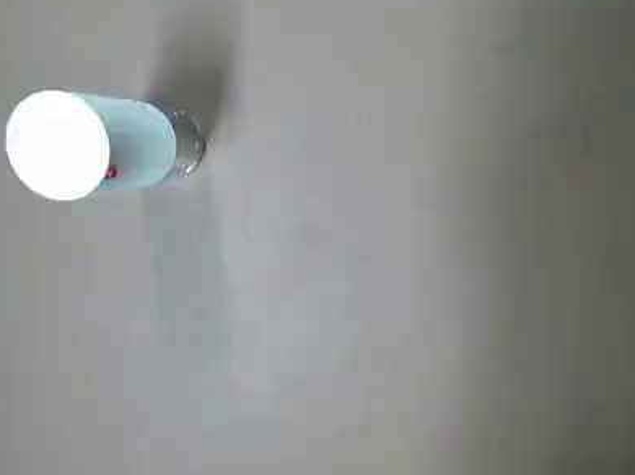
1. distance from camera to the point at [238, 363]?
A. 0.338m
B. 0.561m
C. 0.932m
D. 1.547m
B.
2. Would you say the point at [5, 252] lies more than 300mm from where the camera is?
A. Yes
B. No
A.
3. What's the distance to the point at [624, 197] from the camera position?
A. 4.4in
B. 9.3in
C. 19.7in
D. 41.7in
C.
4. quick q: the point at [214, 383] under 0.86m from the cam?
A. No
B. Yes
B.
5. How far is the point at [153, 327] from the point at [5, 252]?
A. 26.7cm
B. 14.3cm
B.
